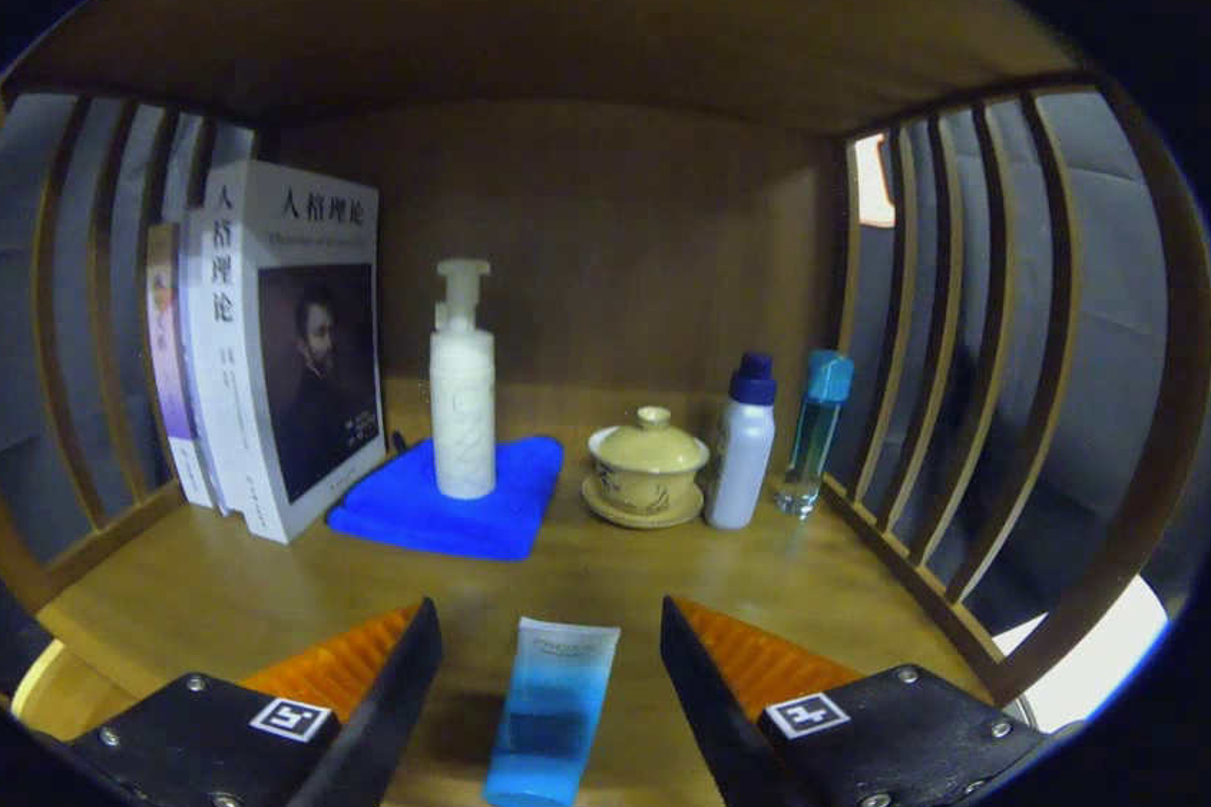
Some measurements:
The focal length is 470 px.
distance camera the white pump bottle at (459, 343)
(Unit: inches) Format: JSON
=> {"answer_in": 11.3}
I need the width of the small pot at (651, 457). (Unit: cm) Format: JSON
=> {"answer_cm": 7.5}
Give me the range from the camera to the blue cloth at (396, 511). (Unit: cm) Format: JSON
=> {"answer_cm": 28.0}
